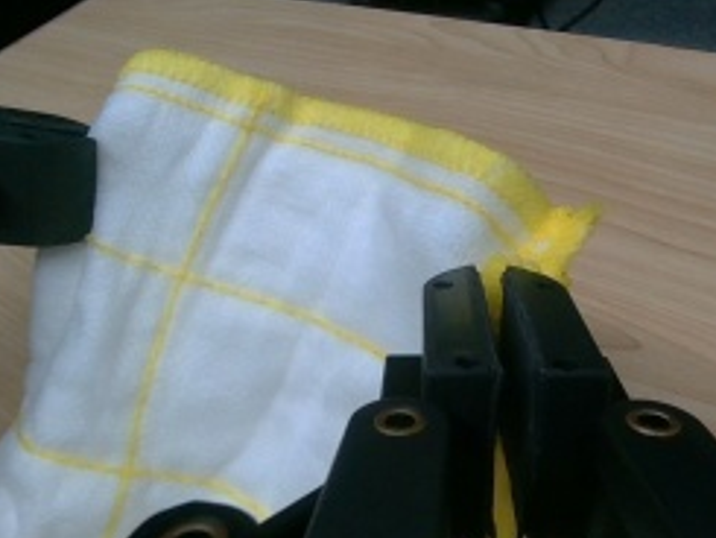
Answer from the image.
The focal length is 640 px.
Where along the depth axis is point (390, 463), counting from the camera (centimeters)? Around 6.3 cm.
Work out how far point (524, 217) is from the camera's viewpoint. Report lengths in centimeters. Close to 11.2 cm.
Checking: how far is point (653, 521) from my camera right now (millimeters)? 55 mm, roughly.
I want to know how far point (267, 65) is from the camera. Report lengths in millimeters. Point (267, 65) sits about 405 mm away.
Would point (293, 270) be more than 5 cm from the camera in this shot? yes
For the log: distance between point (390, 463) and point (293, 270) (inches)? Close to 2.6 in.
